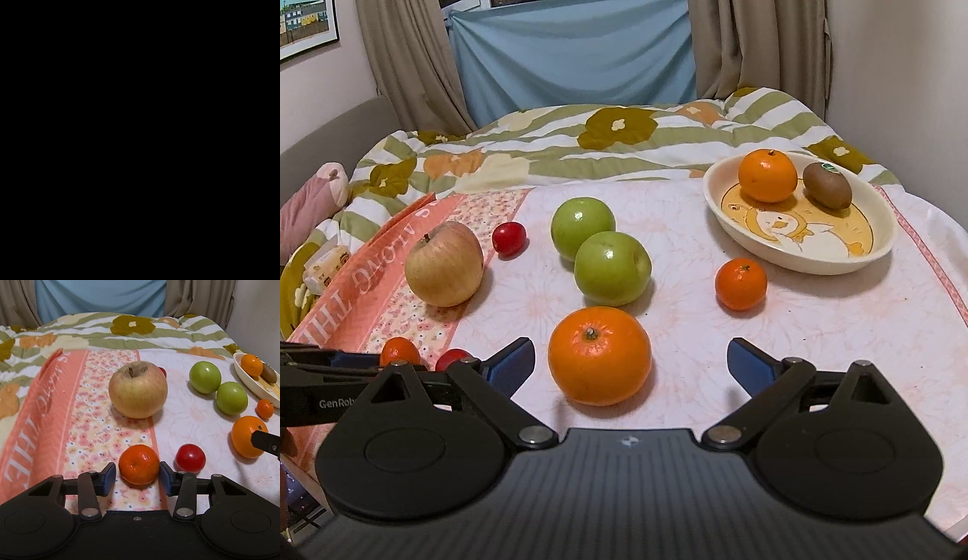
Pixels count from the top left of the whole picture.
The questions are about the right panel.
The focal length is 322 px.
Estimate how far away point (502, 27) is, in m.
1.14
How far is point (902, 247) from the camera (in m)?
0.24
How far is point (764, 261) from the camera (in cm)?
25.1
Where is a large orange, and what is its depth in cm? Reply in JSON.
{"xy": [599, 356], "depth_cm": 15.6}
